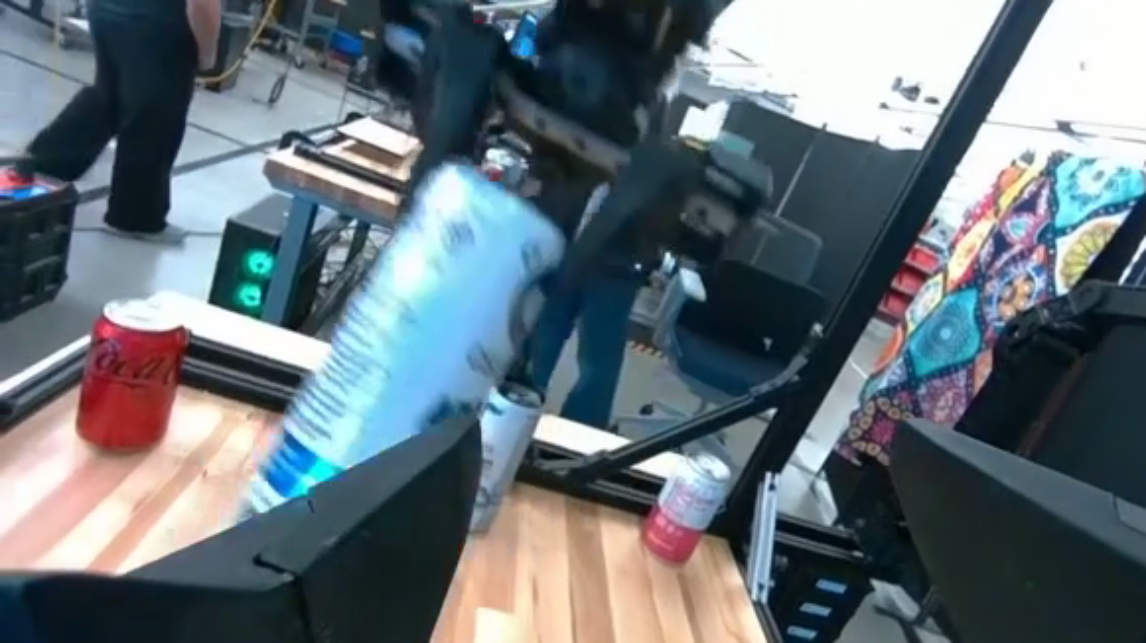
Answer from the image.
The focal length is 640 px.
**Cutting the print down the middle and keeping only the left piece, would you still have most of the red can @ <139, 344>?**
yes

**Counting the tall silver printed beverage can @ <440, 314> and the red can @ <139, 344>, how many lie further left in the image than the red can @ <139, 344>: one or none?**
none

